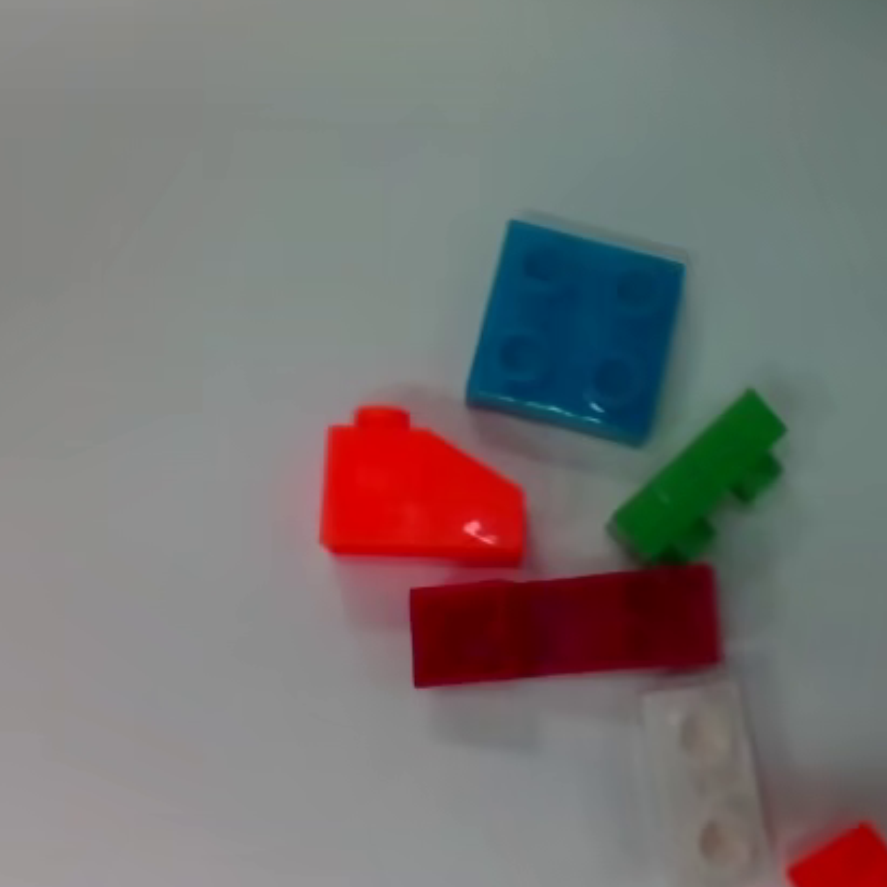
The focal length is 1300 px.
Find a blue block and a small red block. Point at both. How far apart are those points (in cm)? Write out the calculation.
Blue block: at (579, 329), depth ≈ 21.6 cm
Small red block: at (853, 864), depth ≈ 20.4 cm
Offset in the image plane ≈ 9.4 cm
Depth offset = 21.6 - 20.4 = 1.2 cm
Total distance = sqrt(offset in the image plane^2 + depth offset^2) = sqrt(9.4^2 + 1.2^2) = 9.5 cm
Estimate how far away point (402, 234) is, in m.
0.227
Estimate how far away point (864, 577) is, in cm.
22.2
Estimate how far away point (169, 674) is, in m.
0.207
